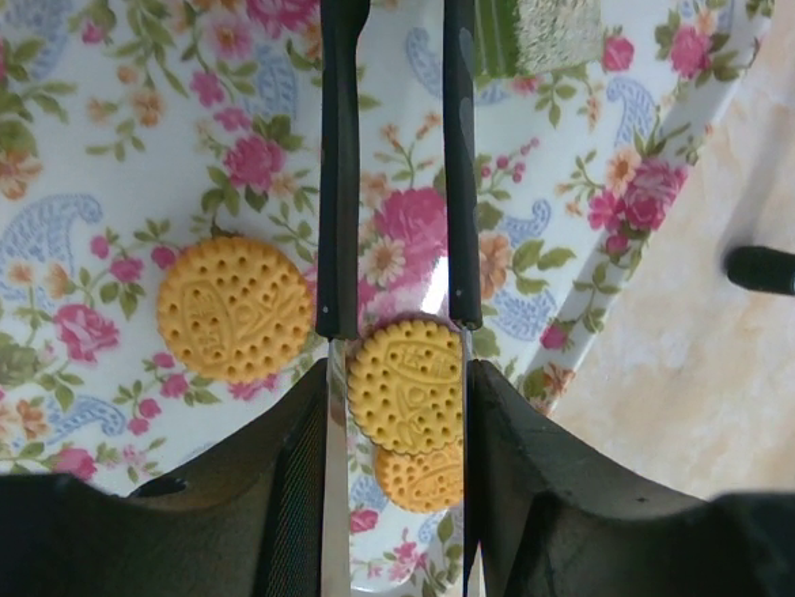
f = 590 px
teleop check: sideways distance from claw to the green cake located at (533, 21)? 36 millimeters to the right
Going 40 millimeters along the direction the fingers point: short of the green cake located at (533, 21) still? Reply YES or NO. YES
